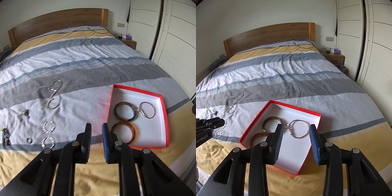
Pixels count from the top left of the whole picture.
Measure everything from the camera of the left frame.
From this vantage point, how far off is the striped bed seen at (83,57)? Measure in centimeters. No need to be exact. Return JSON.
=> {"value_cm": 55}
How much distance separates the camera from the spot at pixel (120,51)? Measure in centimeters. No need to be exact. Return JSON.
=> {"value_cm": 68}
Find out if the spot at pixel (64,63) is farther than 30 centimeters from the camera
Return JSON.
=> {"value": true}
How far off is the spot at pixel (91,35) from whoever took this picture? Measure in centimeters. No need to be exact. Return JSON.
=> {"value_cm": 105}
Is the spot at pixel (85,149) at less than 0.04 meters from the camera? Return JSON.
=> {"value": false}
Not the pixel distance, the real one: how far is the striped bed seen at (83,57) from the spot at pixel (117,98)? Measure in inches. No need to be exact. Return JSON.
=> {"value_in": 15}
